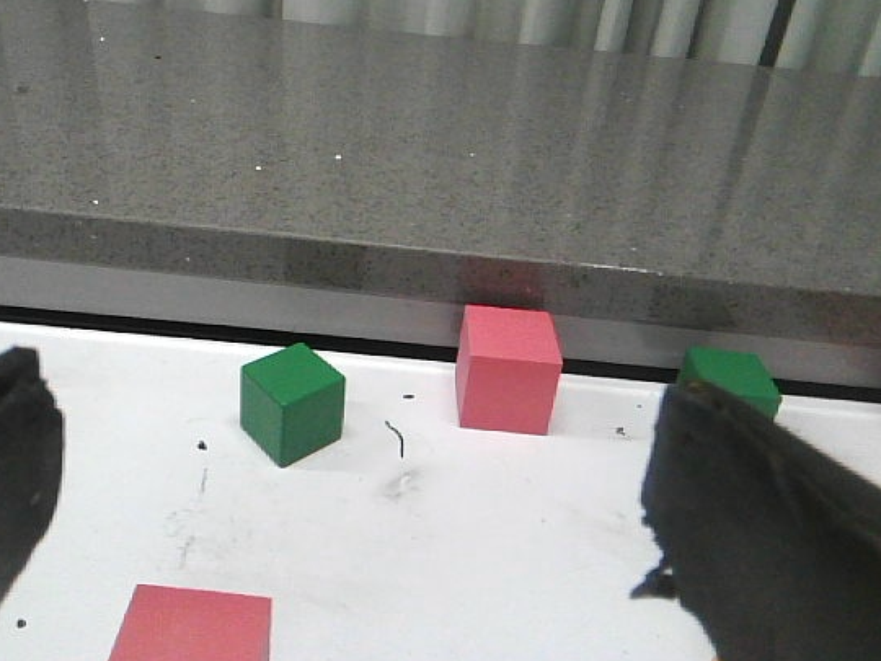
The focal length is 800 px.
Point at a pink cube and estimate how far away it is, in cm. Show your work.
Pixel: (508, 368)
Edges: (503, 429), (515, 309)
Apparent size = √((515 - 503)² + (429 - 309)²) = 121 px
True size ≈ 8.1 cm
Distance = focal length · true size / apparent size = 800 · 8.1 / 121 = 53.6 cm
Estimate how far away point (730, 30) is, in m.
1.100
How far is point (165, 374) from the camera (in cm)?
55.9
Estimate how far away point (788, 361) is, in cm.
58.7
